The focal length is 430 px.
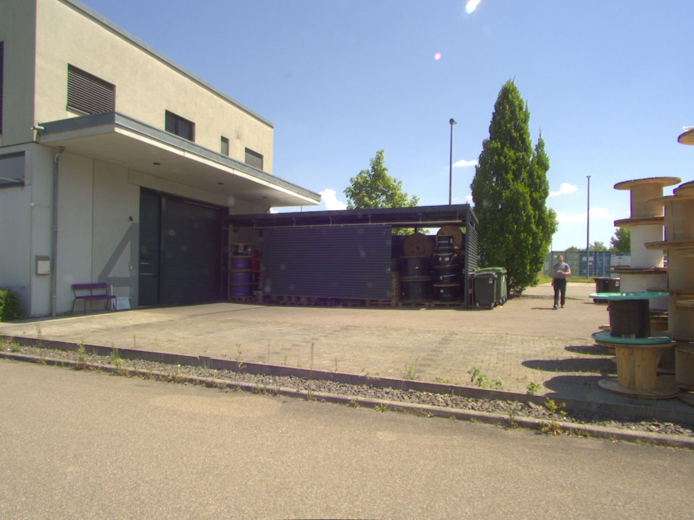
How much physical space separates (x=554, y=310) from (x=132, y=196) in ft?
48.6

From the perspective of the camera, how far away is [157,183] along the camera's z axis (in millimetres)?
15563

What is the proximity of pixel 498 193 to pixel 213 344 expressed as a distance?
48.8ft

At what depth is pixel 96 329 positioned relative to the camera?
31.4ft

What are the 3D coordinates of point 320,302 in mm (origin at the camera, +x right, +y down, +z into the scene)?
(-1132, 1734, 17909)

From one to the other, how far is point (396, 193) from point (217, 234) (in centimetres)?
1024

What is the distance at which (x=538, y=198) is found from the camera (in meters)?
18.6

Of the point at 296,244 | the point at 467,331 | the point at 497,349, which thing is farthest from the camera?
the point at 296,244

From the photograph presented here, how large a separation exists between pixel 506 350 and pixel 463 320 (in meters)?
4.28

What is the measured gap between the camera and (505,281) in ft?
53.8

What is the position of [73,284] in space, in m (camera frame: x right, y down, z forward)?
(-8.29, 0.72, 12.47)

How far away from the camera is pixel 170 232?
1663cm

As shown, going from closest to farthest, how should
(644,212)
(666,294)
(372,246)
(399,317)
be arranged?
1. (666,294)
2. (644,212)
3. (399,317)
4. (372,246)

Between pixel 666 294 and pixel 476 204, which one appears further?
pixel 476 204

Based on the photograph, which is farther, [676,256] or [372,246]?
[372,246]

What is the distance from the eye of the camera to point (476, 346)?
8180mm

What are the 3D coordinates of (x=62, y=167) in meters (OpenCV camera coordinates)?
(-8.39, -2.64, 12.19)

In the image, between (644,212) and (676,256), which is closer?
(676,256)

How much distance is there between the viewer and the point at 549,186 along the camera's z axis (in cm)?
1878

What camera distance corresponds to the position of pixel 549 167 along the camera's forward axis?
19148 millimetres

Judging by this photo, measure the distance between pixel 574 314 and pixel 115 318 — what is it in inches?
526

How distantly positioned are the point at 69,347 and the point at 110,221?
7.26 m

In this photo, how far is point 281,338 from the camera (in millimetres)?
8687
